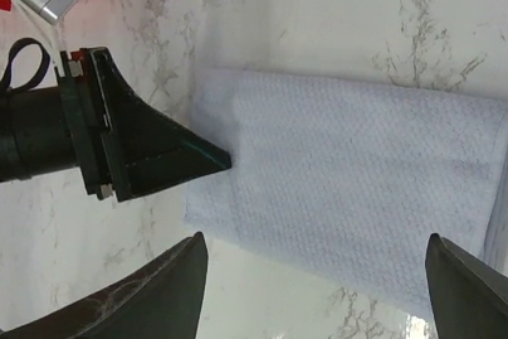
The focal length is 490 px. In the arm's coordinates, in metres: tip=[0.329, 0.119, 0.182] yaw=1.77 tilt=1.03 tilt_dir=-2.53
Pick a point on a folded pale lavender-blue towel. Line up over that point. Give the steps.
Folded pale lavender-blue towel: pixel (361, 179)
Where the gripper would land: (474, 222)
Offset right in the image ≈ -0.076 m
Offset up in the image ≈ 0.028 m
Image right, in the arm's axes = (cos(yaw), sin(yaw)) = (cos(1.77), sin(1.77)) = (-0.198, 0.980)
Image up, in the arm's axes = (-sin(yaw), cos(yaw)) = (-0.980, -0.198)
Move = offset right × image right + offset up × image up = -0.076 × (-0.198, 0.980) + 0.028 × (-0.980, -0.198) = (-0.012, -0.080) m
New position = tip + move = (0.329, 0.119) + (-0.012, -0.080) = (0.317, 0.039) m
Distance to move = √((-0.012)² + (-0.080)²) = 0.081 m
Lined up before moving (within 0.02 m)? 0.081 ≥ 0.02, so no
